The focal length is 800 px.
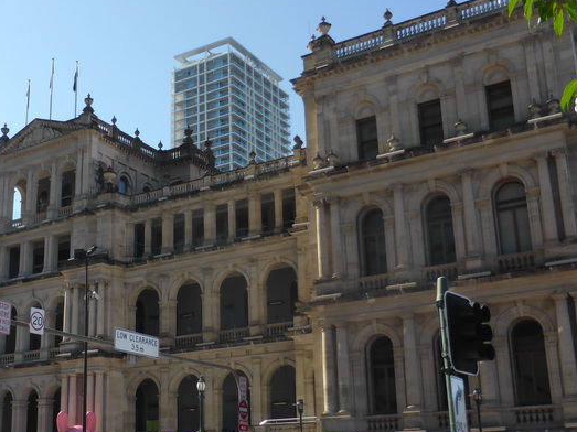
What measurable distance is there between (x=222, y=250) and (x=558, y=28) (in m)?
39.2

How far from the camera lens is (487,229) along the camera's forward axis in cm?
3361

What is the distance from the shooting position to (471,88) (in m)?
36.2

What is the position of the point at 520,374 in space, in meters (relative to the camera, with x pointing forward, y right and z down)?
(32.26, 9.02, 6.24)

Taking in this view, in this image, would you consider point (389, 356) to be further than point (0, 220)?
No

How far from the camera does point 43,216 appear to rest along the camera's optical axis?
5051cm

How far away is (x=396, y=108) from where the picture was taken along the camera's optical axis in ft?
122

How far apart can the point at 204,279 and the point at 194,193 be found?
526 centimetres

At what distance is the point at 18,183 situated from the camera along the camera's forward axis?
175 feet

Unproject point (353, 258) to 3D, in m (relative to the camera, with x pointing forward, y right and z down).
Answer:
(35.90, 2.84, 1.90)

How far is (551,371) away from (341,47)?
18.0 metres

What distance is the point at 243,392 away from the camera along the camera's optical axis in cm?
3355

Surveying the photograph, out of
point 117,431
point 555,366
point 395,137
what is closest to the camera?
point 555,366

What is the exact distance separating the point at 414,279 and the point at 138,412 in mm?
20057

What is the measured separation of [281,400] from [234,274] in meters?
7.49

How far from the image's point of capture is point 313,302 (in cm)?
3545

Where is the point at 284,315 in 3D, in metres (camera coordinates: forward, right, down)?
(42.06, -0.26, 5.27)

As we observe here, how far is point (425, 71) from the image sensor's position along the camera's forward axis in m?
37.3

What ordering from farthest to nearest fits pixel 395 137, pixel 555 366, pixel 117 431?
pixel 117 431 → pixel 395 137 → pixel 555 366

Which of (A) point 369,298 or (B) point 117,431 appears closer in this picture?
(A) point 369,298

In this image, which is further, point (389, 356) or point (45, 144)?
point (45, 144)

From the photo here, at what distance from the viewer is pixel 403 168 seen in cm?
3559

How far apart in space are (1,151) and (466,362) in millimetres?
47530
